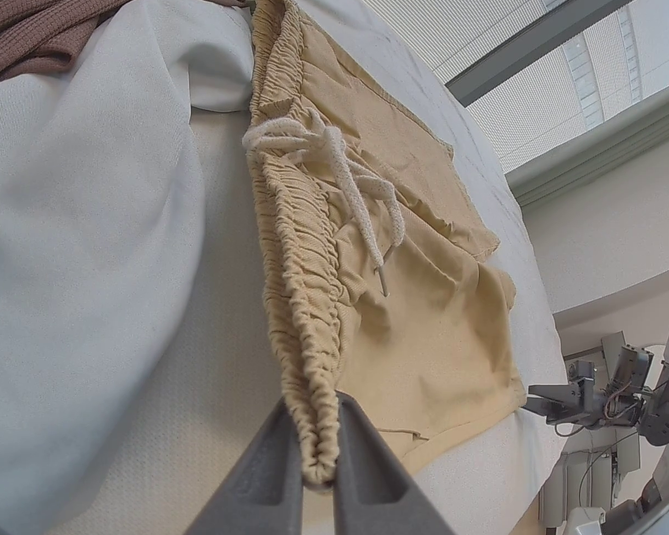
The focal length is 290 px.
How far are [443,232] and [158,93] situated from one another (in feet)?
0.902

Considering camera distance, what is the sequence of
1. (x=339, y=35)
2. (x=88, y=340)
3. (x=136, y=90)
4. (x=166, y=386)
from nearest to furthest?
(x=88, y=340), (x=136, y=90), (x=166, y=386), (x=339, y=35)

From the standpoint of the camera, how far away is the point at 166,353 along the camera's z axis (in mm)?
113

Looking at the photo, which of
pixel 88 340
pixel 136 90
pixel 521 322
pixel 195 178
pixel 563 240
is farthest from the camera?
pixel 563 240

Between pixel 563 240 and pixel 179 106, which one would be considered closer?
pixel 179 106

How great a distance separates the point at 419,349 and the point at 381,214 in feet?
0.423

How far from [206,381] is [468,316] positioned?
284 millimetres

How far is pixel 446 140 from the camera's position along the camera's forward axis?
58.0cm

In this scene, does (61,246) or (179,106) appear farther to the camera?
(179,106)

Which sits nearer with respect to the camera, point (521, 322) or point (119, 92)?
point (119, 92)

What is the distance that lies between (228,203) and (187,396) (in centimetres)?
10.9

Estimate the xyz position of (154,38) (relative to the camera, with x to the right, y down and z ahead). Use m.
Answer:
(-0.081, -0.104, 0.090)

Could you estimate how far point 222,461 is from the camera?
0.111 meters

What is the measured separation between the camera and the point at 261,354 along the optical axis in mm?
144

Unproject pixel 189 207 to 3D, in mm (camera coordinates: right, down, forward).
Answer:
(-69, -28, 124)

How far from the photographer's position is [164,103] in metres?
0.101

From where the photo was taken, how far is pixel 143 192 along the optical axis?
3.92 inches

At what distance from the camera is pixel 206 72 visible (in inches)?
5.33

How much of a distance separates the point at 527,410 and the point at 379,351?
41.7 centimetres

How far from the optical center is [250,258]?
0.159m

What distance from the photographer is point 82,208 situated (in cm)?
7.5

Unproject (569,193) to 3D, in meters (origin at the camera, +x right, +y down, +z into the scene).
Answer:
(1.645, -0.479, 1.631)
